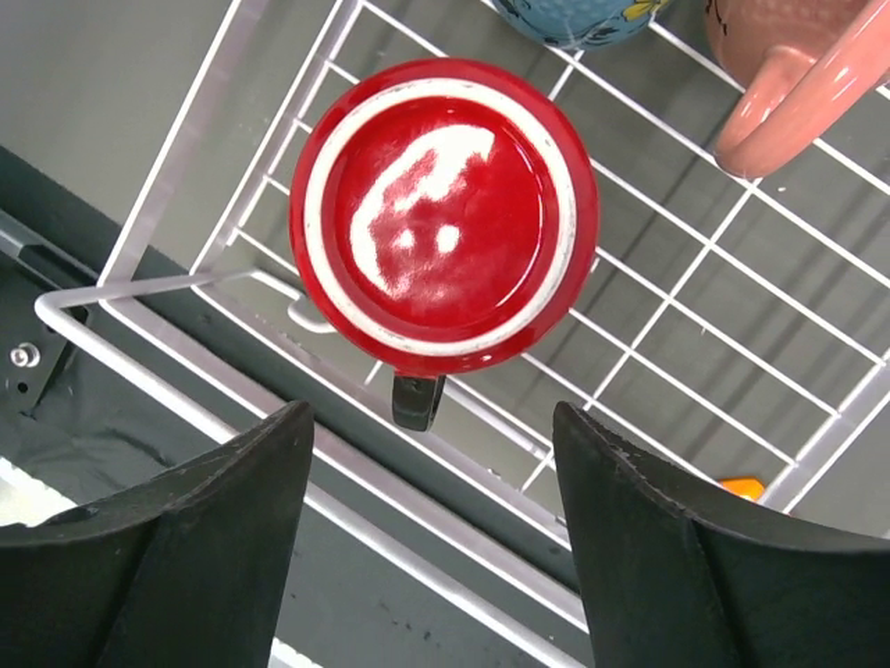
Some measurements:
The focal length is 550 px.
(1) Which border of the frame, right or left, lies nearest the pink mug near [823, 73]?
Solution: Right
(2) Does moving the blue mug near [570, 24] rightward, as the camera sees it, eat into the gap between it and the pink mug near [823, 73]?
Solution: Yes
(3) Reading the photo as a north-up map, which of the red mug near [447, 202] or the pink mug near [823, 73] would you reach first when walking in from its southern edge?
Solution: The red mug
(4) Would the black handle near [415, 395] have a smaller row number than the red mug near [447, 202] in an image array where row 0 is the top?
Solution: No
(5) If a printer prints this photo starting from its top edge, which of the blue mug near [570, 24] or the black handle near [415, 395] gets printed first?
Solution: The blue mug
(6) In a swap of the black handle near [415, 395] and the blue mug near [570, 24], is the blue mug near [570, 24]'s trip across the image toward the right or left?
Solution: Left
